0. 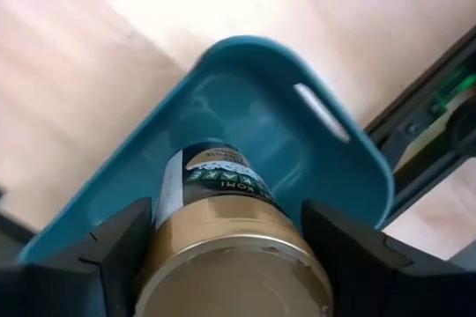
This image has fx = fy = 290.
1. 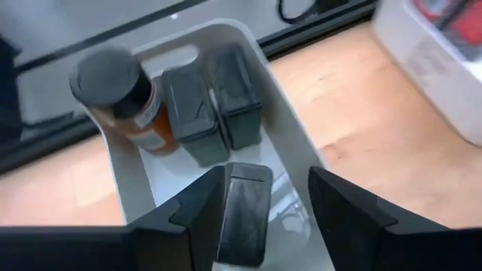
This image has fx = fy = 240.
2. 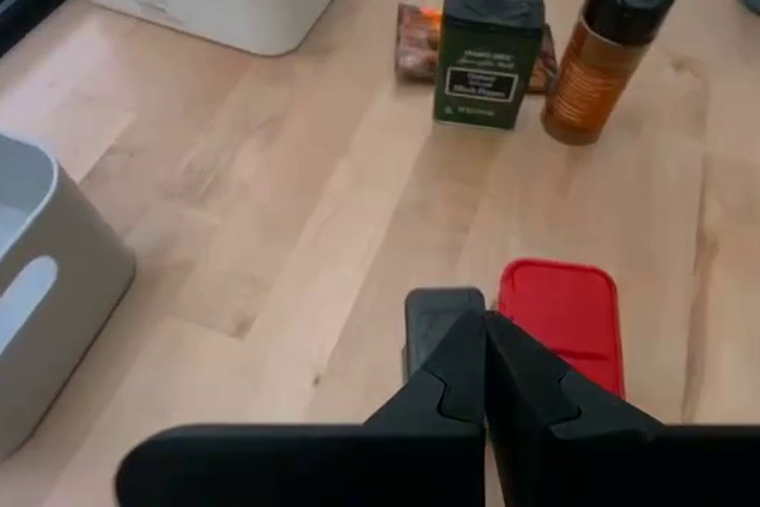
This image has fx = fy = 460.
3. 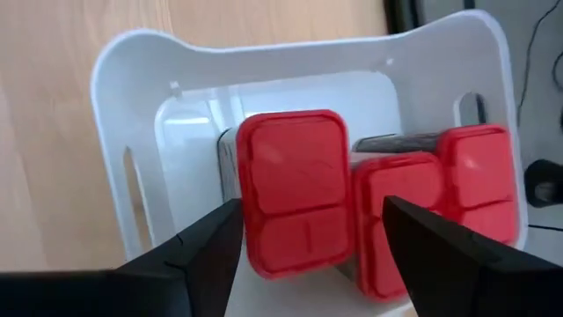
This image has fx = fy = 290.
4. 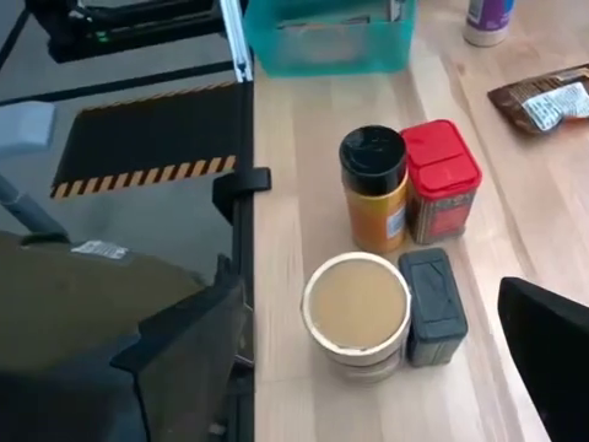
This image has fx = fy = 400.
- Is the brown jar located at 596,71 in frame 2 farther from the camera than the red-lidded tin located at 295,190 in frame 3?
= Yes
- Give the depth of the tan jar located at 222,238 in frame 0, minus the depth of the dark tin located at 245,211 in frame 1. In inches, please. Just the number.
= -2.6
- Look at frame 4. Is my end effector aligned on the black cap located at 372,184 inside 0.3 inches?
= No
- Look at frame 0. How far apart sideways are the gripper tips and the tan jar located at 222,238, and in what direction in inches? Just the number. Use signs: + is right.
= -0.2
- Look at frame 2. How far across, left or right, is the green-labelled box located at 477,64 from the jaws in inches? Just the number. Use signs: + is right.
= 0.6
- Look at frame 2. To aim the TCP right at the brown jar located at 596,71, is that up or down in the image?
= up
